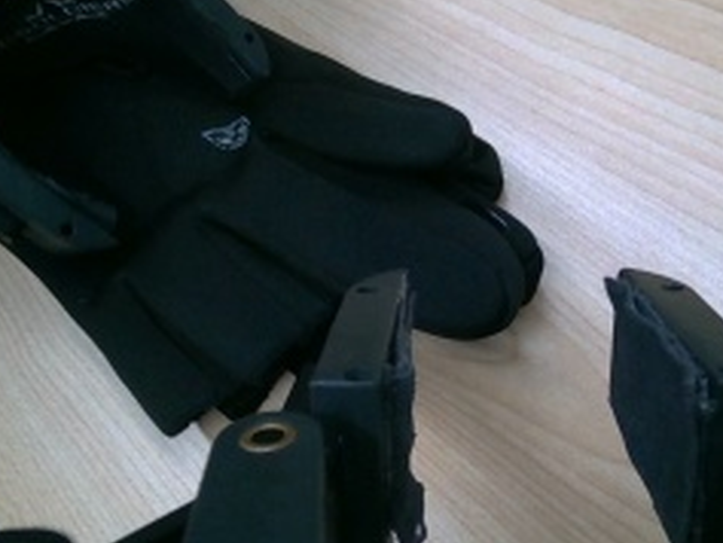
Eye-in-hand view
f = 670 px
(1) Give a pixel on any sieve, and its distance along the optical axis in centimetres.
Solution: not in frame
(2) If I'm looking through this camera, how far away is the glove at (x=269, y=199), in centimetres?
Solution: 17.9 cm
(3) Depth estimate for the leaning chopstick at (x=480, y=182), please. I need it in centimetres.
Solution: not in this picture
